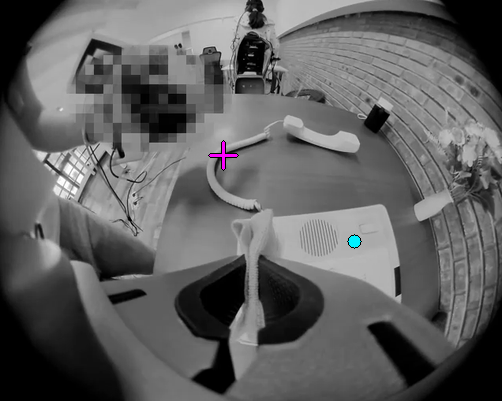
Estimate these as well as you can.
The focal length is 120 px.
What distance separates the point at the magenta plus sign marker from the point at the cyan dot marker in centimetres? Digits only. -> 26.8
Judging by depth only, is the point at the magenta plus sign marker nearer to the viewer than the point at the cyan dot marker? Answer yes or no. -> No
